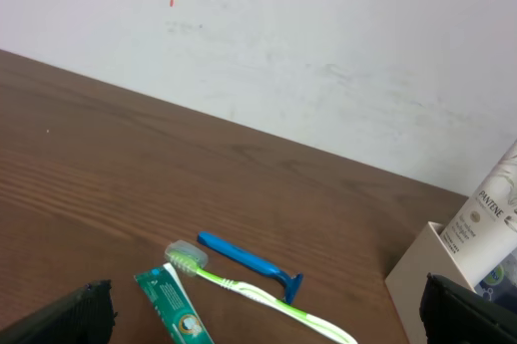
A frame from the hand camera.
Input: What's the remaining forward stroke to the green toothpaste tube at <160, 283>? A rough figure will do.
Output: 5 inches
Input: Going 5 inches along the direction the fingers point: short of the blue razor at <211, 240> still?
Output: yes
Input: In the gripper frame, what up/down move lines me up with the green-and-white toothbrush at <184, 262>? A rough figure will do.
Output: down: 5 inches
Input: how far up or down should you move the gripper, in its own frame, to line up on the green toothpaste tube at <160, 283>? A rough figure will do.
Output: down: 5 inches
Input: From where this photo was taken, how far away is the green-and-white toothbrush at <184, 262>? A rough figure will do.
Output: 12 inches
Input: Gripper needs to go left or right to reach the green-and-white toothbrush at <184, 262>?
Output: left
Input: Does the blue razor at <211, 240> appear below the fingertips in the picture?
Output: no
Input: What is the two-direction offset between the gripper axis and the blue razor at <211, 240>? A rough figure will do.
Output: left: 2 inches and down: 5 inches
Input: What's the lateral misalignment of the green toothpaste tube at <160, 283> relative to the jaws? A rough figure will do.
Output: left: 3 inches
